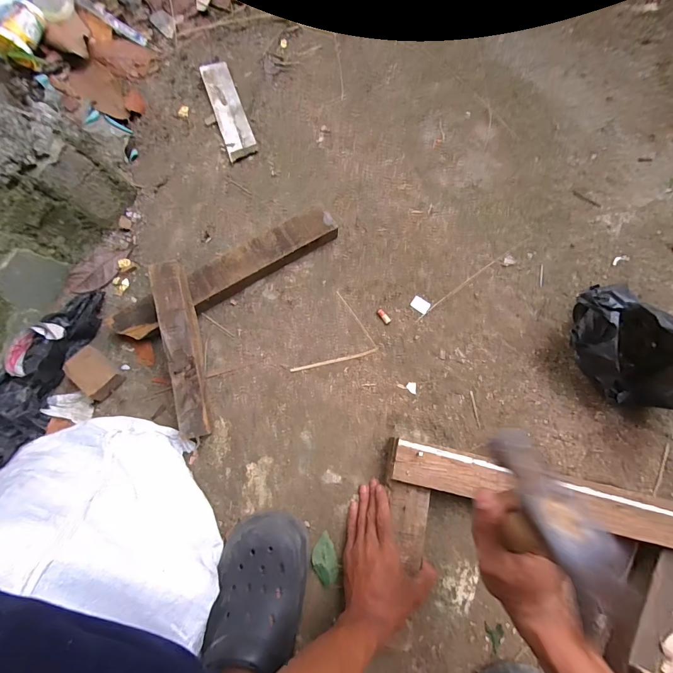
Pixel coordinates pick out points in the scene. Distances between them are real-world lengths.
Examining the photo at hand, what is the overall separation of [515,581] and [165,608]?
14.65 inches

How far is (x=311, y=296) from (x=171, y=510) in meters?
0.38

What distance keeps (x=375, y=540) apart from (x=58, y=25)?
42.56 inches

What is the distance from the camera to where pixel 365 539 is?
18.99 inches

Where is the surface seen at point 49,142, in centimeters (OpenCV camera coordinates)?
(-41.5, -28.1, 51.7)

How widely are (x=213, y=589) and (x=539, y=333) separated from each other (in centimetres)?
60.6

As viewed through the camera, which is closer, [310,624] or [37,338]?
[310,624]

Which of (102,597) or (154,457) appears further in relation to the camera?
(154,457)

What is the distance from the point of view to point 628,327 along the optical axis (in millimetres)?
572

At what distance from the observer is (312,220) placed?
0.60 meters

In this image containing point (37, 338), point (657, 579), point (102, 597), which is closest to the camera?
point (102, 597)

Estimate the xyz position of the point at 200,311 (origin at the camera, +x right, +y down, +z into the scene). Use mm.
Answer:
(-229, -42, 603)

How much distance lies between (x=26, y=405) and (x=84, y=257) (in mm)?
259

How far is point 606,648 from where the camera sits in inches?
18.76

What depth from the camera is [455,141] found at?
0.70 meters

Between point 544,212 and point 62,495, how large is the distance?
84.3 centimetres

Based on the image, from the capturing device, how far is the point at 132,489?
0.47 m

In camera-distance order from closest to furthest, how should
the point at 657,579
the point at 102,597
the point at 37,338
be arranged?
1. the point at 102,597
2. the point at 657,579
3. the point at 37,338

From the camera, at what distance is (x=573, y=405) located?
1.881 feet

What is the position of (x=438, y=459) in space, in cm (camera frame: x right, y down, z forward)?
(13.9, 16.8, 48.9)

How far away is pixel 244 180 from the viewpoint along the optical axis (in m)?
0.68

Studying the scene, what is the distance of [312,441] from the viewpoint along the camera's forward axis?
55.5 cm
